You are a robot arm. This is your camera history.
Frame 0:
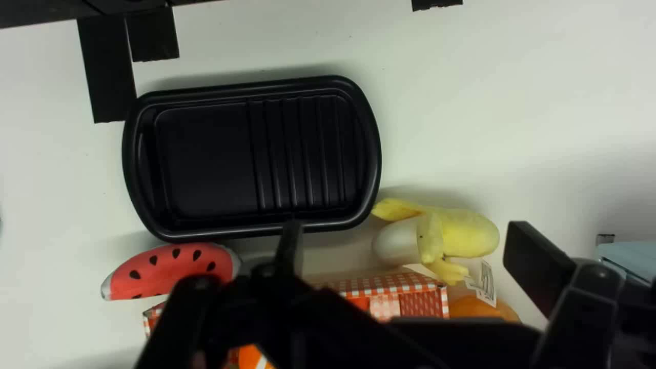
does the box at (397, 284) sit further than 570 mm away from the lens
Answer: no
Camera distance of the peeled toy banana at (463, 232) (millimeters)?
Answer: 358
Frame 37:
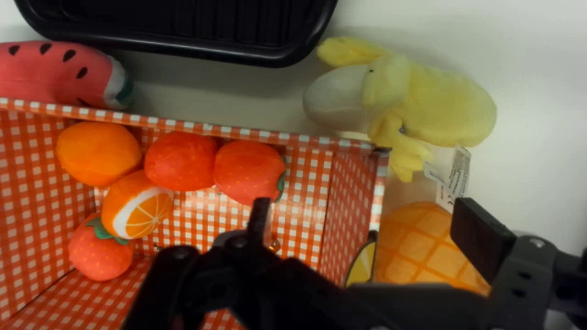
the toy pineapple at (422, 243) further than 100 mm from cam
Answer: yes
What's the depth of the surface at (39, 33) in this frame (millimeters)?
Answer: 265
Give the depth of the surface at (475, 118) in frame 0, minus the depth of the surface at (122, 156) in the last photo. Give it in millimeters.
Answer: 137
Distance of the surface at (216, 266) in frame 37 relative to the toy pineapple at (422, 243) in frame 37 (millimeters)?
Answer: 147
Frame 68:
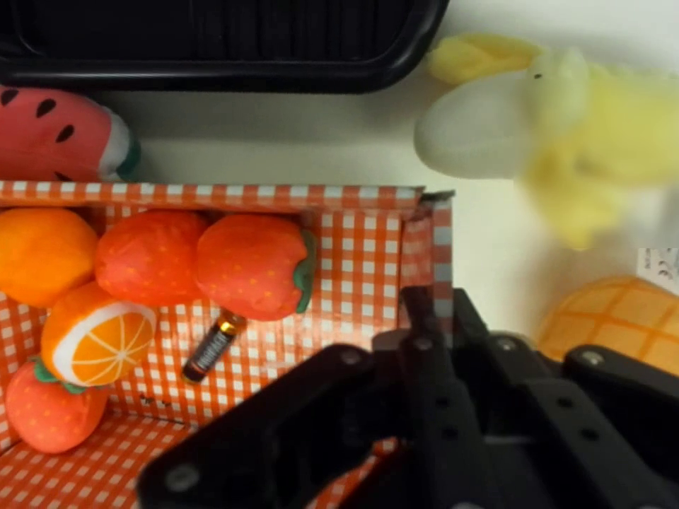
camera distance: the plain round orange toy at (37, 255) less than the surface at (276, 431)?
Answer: no
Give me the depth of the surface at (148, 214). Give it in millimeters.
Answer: 225
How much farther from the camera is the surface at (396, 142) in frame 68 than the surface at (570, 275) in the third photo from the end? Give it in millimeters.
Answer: 154
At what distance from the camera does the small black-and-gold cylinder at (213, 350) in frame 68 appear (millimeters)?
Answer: 257
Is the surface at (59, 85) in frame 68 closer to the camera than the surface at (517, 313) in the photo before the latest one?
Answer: no
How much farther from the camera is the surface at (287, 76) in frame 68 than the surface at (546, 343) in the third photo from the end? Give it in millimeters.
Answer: 168
